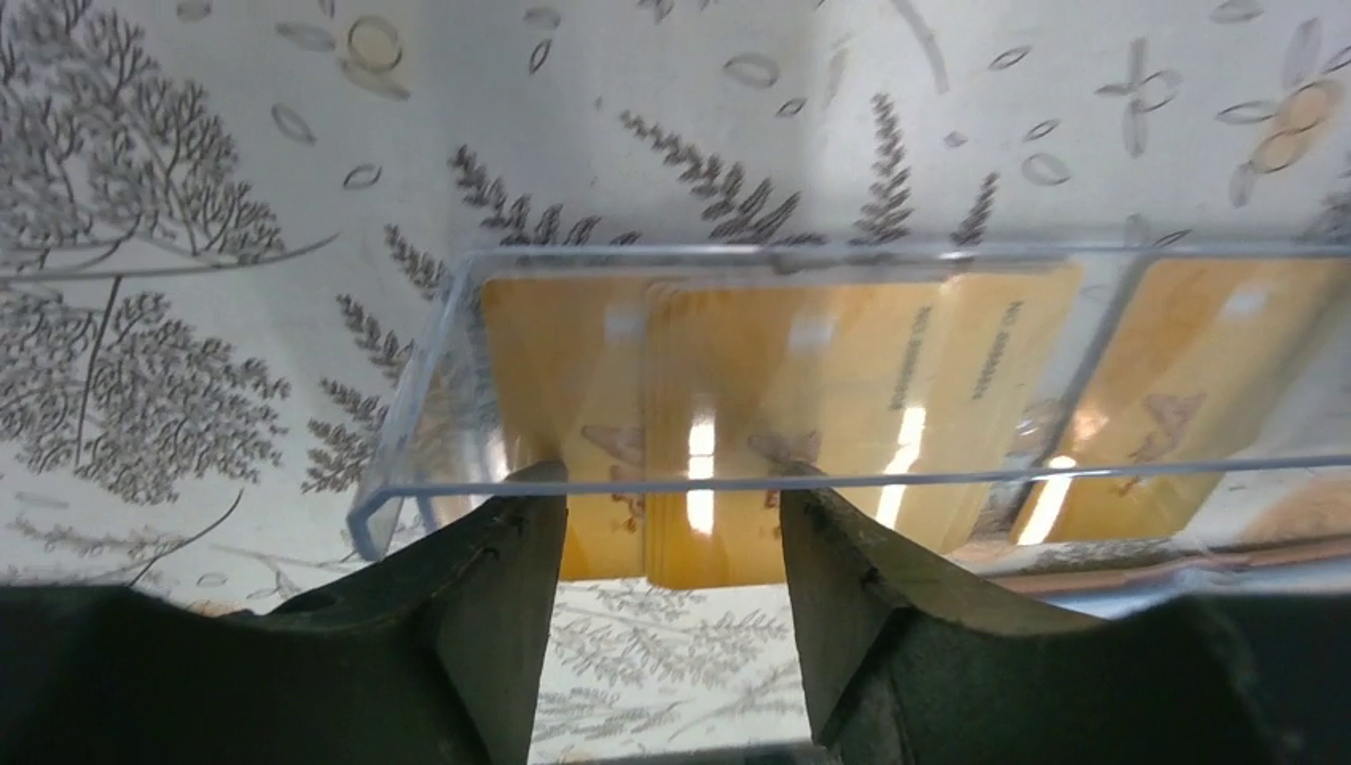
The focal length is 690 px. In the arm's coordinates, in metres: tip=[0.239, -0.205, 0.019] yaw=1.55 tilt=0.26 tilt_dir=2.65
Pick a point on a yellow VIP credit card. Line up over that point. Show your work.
Yellow VIP credit card: at (1198, 365)
Where the gripper would land: (666, 461)
Gap right in the picture: about 0.127 m
Gap up in the picture: about 0.014 m
Picture right, in the arm's axes = (cos(yaw), sin(yaw)) = (cos(1.55), sin(1.55)) = (0.021, 1.000)
Picture up, in the arm's axes = (-sin(yaw), cos(yaw)) = (-1.000, 0.021)
Move = gap right * picture right + gap up * picture up = 0.127 * (0.021, 1.000) + 0.014 * (-1.000, 0.021) = (-0.011, 0.127) m
Goal = tip + move = (0.239, -0.205) + (-0.011, 0.127) = (0.228, -0.078) m
Length of the move = sqrt((-0.011)^2 + 0.127^2) = 0.127 m
Lined up before the move (within 0.02 m)? 0.127 >= 0.02, so no
